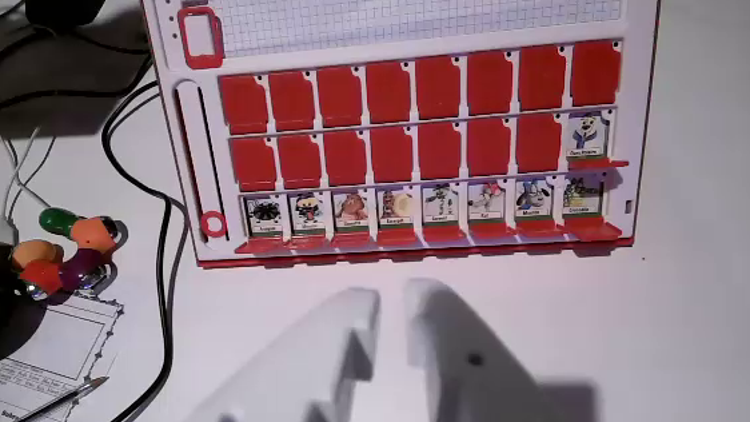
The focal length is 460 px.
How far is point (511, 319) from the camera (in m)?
0.308
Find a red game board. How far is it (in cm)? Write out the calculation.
Pixel: (405, 116)
Edge pixels: (166, 104), (647, 104)
Size in the image = 647 − 166 = 481 px
Actual size ≈ 30.2 cm
Depth = focal length × actual size / size in the image = 460 × 30.2 / 481 = 28.9 cm
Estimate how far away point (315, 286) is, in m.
0.333
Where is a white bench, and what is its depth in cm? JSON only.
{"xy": [713, 343], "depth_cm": 28.7}
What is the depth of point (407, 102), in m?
0.293
